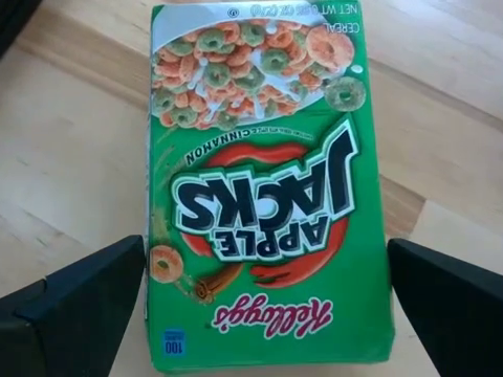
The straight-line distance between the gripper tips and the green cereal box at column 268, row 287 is 12 mm.
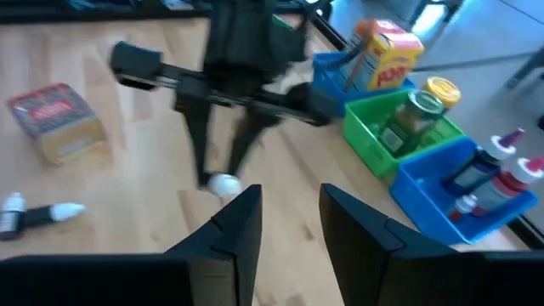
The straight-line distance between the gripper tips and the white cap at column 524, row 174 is 346 mm.
